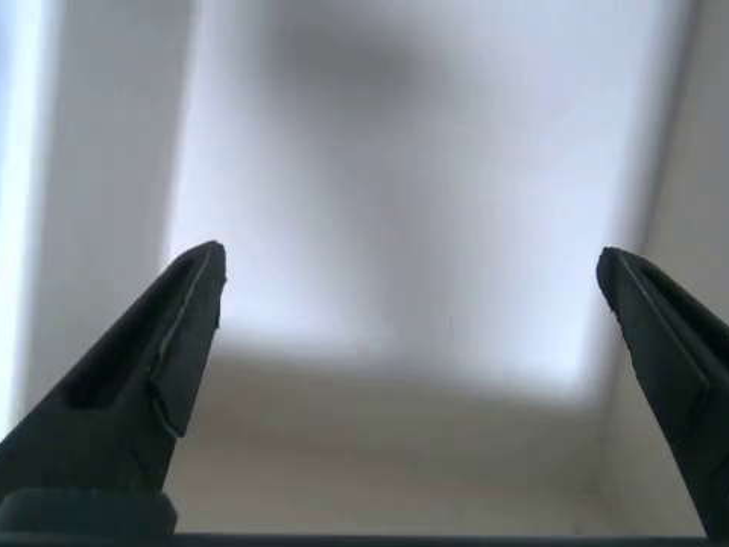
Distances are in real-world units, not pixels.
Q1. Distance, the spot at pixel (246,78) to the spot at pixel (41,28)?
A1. 5.8 inches.

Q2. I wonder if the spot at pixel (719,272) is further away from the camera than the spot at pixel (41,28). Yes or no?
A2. Yes.

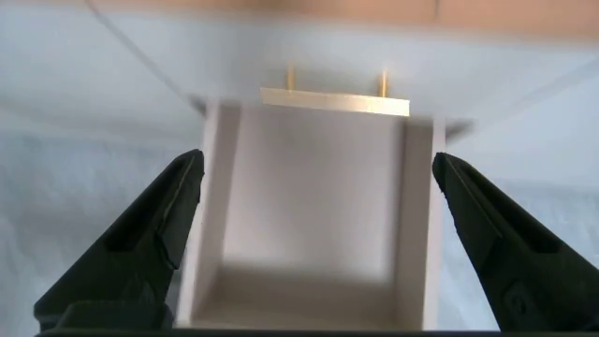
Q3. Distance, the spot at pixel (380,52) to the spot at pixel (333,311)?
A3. 17.8 inches.

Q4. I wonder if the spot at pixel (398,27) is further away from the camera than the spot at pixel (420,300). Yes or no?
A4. No.

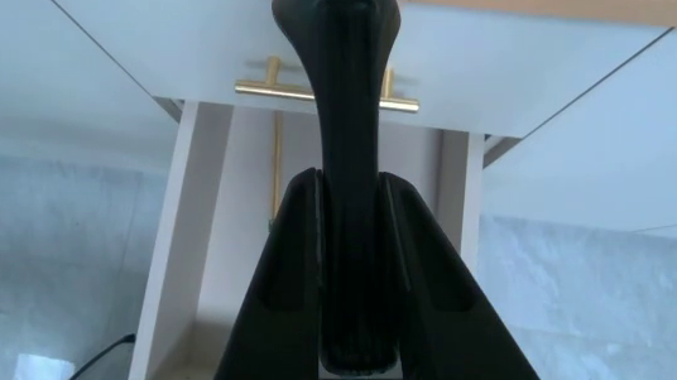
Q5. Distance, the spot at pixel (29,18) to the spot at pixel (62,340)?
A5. 35.1 inches.

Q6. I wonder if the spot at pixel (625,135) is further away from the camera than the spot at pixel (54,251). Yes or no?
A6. No.

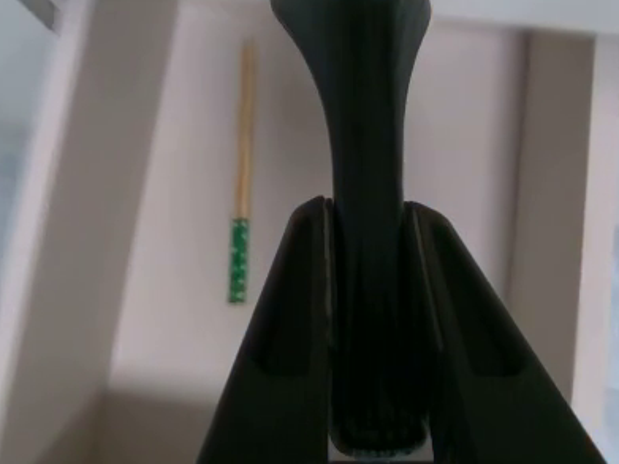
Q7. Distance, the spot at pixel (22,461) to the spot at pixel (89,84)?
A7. 9.7 inches.

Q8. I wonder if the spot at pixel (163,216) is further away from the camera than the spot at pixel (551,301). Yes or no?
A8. Yes.

